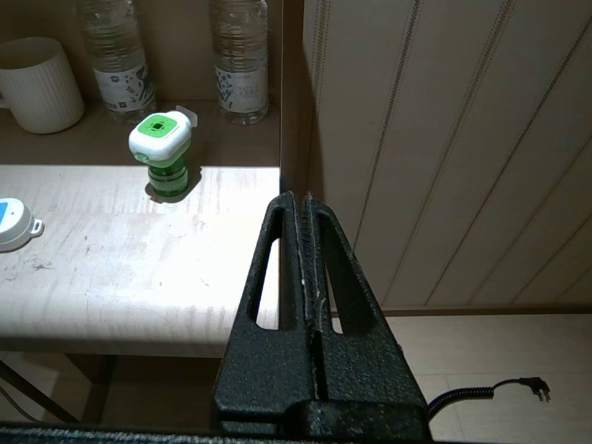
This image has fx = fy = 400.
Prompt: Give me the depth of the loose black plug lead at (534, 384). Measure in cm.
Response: 106.5 cm from the camera.

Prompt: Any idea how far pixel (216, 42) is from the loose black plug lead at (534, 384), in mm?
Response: About 1122 mm apart.

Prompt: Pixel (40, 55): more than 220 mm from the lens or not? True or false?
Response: true

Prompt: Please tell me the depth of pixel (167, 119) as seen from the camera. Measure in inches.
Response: The camera is 16.1 in from pixel (167, 119).

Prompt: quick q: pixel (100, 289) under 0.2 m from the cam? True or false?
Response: false

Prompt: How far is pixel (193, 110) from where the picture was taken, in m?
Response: 0.566 m, roughly.

